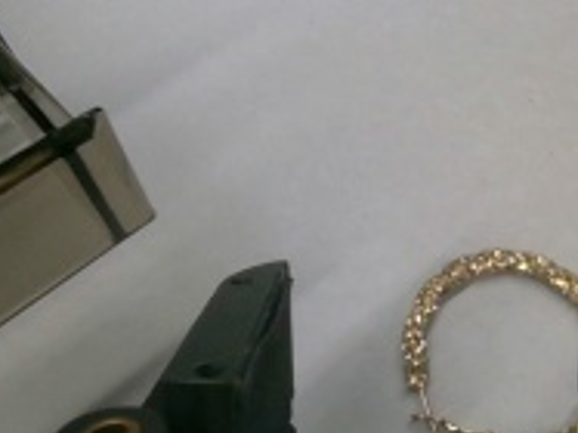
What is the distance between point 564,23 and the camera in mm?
173

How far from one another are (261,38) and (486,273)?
84 millimetres

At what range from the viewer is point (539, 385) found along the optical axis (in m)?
0.13

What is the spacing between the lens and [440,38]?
0.567 feet

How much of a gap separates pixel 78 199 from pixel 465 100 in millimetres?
101

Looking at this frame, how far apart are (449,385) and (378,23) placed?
97 millimetres

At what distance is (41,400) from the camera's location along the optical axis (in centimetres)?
13.3

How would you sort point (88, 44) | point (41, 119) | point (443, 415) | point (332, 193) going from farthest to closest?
point (88, 44)
point (332, 193)
point (443, 415)
point (41, 119)

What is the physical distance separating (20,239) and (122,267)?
5.3 cm

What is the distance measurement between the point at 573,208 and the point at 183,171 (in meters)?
0.09

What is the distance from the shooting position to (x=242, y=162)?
0.16m

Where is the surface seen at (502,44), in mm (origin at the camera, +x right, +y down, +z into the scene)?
(55, -44, 171)

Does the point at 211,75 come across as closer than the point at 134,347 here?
No

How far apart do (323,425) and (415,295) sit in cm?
3.3

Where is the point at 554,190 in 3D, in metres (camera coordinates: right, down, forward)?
(0.061, -0.006, 0.148)

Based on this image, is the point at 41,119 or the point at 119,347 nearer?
the point at 41,119

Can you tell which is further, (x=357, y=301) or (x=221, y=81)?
(x=221, y=81)

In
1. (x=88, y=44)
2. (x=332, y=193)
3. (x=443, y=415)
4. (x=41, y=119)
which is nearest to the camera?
(x=41, y=119)

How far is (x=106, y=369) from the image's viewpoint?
0.14 m

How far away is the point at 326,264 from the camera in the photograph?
14.3 centimetres

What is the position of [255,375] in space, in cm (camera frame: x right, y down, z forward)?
(-0.4, 1.8, 7.4)

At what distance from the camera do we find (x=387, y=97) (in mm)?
164

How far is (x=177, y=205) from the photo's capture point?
0.15 m
